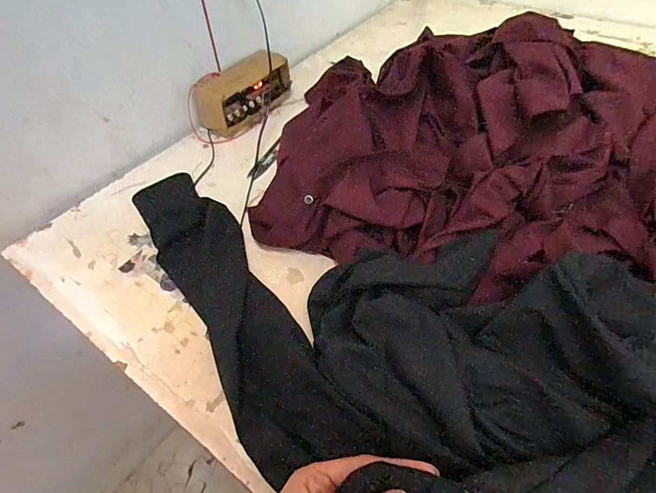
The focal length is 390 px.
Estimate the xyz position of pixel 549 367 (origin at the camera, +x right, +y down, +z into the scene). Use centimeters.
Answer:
(19.7, 10.7, 34.8)

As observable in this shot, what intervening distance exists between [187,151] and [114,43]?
0.185m

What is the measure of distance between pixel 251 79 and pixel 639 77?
1.963 ft

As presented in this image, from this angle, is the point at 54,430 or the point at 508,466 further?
the point at 54,430

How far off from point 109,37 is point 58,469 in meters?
0.850

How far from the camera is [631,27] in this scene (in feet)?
2.942

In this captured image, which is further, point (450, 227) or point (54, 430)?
point (54, 430)

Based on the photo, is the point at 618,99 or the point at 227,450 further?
the point at 618,99

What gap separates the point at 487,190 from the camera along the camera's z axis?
0.471 meters

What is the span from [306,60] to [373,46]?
0.158 meters

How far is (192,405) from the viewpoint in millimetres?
409

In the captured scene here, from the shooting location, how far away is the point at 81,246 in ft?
1.803

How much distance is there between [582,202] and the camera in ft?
1.602

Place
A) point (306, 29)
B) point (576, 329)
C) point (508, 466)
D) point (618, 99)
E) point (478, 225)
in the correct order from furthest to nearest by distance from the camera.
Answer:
point (306, 29) > point (618, 99) > point (478, 225) > point (576, 329) > point (508, 466)

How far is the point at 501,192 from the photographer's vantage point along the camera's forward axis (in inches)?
18.46

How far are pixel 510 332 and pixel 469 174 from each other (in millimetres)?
200

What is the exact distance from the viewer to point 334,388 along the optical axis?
0.358 m

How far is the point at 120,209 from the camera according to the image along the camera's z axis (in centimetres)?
58.7

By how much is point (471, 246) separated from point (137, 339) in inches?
15.89

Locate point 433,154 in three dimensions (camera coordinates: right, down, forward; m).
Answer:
(0.136, -0.118, 0.503)

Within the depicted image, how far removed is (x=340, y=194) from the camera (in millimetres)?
478

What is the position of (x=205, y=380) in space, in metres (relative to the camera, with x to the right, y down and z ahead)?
(-0.132, 0.144, 0.421)

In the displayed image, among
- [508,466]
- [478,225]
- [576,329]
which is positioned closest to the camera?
[508,466]
